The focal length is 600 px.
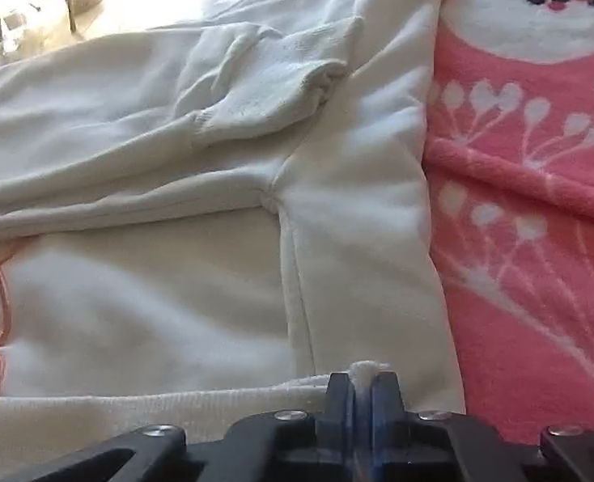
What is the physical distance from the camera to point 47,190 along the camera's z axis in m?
0.273

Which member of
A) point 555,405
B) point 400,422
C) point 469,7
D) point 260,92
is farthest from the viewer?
point 469,7

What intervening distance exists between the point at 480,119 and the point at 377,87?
46mm

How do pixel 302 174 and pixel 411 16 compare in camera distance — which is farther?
pixel 411 16

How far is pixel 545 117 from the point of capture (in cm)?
23.6

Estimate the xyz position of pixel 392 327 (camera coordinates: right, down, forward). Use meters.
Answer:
(0.028, 0.025, 0.173)

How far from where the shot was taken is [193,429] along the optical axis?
0.582ft

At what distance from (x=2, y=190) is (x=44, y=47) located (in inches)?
75.41

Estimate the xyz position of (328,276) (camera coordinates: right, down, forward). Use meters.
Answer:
(0.010, 0.011, 0.191)

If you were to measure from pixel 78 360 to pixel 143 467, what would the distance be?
14.8 cm

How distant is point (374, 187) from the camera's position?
21.1 cm

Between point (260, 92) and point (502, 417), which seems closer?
point (502, 417)

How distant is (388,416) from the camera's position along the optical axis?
0.105m

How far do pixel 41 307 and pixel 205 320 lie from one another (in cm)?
7.9

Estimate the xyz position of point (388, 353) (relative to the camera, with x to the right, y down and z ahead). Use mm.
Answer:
(26, 32, 169)

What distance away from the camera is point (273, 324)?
0.651 ft

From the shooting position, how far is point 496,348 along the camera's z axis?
0.577 ft

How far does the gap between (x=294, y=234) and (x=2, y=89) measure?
295mm

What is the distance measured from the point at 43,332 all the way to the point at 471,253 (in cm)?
16.7

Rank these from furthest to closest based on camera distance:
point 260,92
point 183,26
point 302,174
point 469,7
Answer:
point 183,26 → point 469,7 → point 260,92 → point 302,174

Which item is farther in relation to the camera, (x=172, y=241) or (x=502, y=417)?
(x=172, y=241)

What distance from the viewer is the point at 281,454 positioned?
0.095 m

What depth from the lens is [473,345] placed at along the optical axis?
17.9 centimetres
